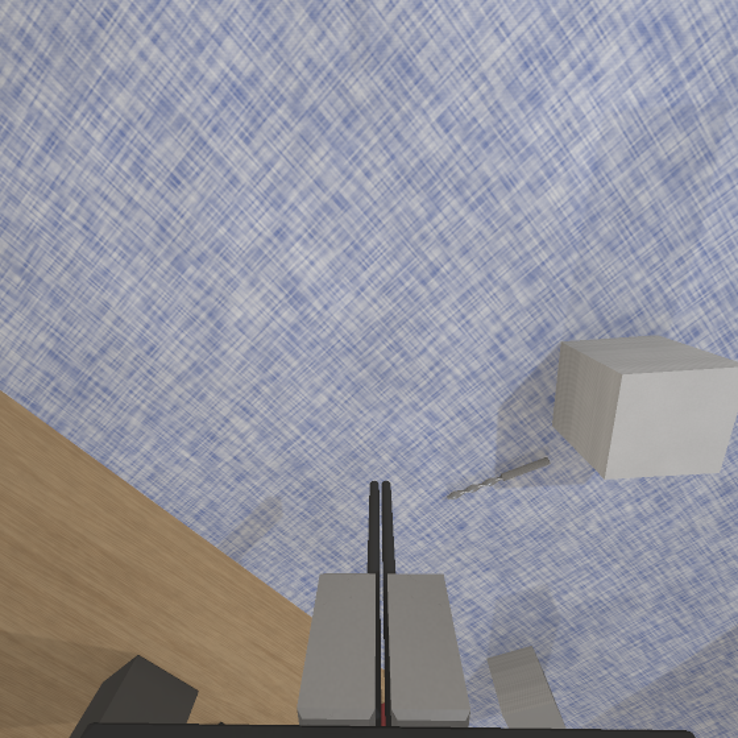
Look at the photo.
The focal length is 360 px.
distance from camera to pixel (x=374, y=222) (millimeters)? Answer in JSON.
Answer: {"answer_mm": 170}
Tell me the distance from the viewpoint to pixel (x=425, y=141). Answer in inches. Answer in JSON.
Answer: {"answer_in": 6.3}
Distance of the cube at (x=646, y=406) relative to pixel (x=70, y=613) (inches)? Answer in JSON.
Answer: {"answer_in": 76.7}
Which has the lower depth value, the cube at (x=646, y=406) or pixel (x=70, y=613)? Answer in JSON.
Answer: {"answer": "cube at (x=646, y=406)"}
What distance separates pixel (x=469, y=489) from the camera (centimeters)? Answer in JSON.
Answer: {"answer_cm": 21.6}
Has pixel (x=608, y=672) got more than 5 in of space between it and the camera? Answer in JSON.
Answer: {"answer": true}
